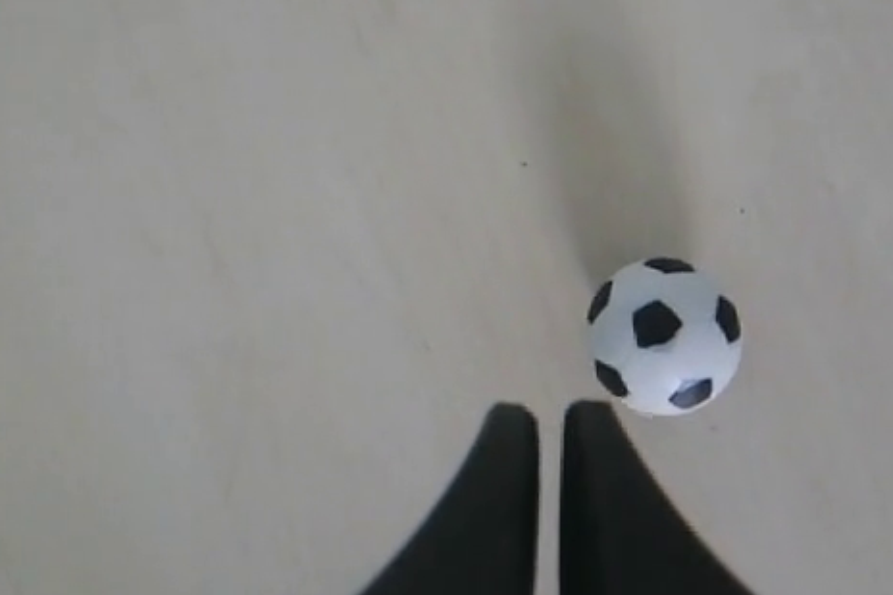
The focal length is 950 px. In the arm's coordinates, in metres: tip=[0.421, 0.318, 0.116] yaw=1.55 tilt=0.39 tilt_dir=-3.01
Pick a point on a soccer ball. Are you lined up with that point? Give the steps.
Soccer ball: at (664, 326)
Where the gripper would land: (573, 364)
Gap right in the picture ≈ 0.019 m
Gap up in the picture ≈ 0.012 m
Picture right, in the arm's axes = (cos(yaw), sin(yaw)) = (cos(1.55), sin(1.55)) = (0.021, 1.000)
Picture up, in the arm's axes = (-sin(yaw), cos(yaw)) = (-1.000, 0.021)
Move = gap right · picture right + gap up · picture up = 0.019 · (0.021, 1.000) + 0.012 · (-1.000, 0.021) = (-0.012, 0.019) m
New position = tip + move = (0.421, 0.318) + (-0.012, 0.019) = (0.409, 0.337) m
Length of the move = √((-0.012)² + 0.019²) = 0.022 m
Lined up (within 0.02 m)? 0.022 ≥ 0.02, so no
